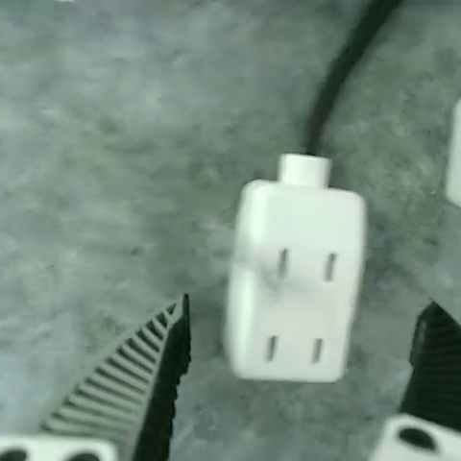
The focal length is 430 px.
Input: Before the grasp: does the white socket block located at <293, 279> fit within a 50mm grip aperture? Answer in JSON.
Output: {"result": true}
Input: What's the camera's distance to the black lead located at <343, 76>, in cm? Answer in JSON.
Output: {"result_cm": 11.5}
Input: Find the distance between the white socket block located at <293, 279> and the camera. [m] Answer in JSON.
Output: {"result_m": 0.110}
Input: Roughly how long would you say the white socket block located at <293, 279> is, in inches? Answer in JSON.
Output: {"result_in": 2.3}
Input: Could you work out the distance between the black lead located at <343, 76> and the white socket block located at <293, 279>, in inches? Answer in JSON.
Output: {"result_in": 2.2}
